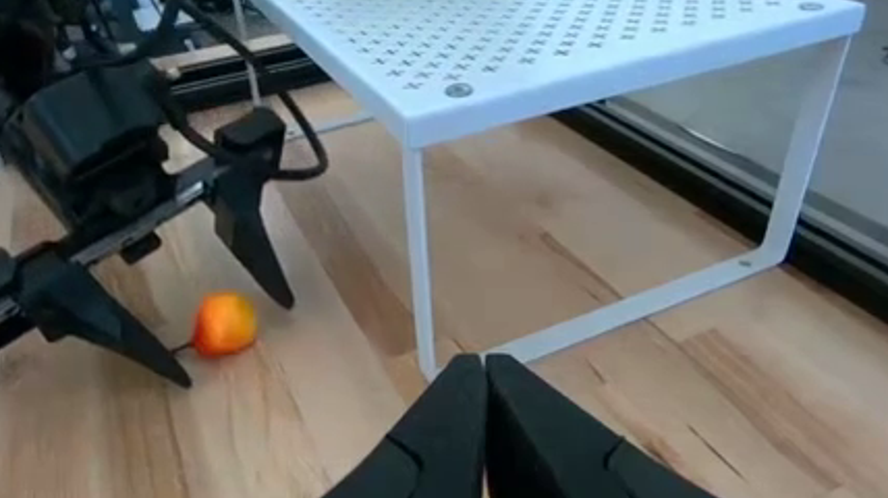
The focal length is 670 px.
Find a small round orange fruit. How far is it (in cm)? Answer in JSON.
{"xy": [227, 316], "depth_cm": 32.9}
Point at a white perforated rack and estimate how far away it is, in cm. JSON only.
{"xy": [569, 21], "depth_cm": 29.8}
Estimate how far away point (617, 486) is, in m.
0.063
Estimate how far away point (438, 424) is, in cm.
7.8
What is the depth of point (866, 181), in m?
2.143
